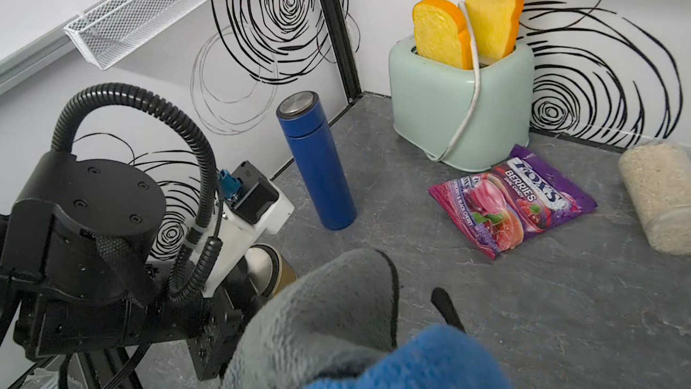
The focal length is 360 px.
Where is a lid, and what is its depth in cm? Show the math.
Location: (299, 102)
Edge pixels: (277, 114), (317, 95)
Span in the image = sqrt((317 - 277)^2 + (114 - 95)^2) = 44 px
Physical span: about 5.9 cm
Distance = focal length * physical span / span in the image = 360 * 5.9 / 44 = 48.3 cm
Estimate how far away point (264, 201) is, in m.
0.264
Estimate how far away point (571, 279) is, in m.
0.440
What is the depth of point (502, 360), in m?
0.408
